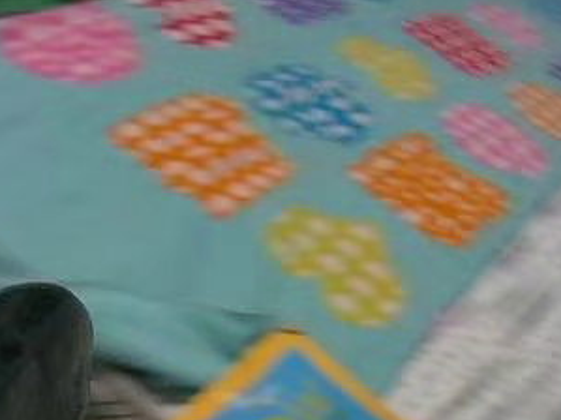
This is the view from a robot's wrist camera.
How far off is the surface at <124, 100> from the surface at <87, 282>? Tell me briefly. ~225 millimeters
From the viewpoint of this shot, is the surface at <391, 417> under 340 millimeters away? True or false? false
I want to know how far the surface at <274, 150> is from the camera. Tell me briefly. Somewhere near 690 millimeters.
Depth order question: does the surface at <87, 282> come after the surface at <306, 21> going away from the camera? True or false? false
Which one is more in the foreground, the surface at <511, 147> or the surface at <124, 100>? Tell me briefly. The surface at <124, 100>, I think.
